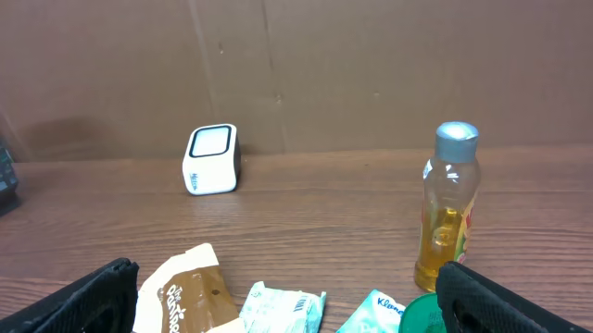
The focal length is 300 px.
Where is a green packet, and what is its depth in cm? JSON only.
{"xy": [284, 311], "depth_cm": 27.1}
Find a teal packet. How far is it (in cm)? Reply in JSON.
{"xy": [375, 318], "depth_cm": 24.6}
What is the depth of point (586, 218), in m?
0.358
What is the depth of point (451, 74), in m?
0.525
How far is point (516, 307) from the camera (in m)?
0.065
